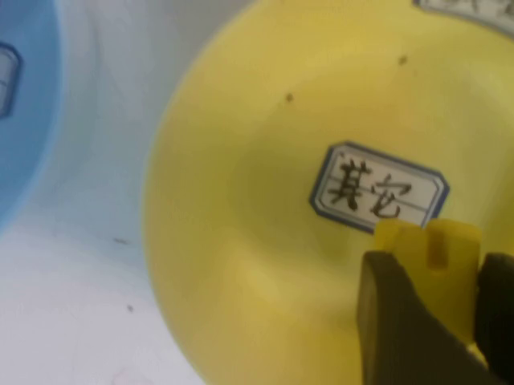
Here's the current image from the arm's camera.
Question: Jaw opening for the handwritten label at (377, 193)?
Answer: My estimate is 2.4 centimetres.

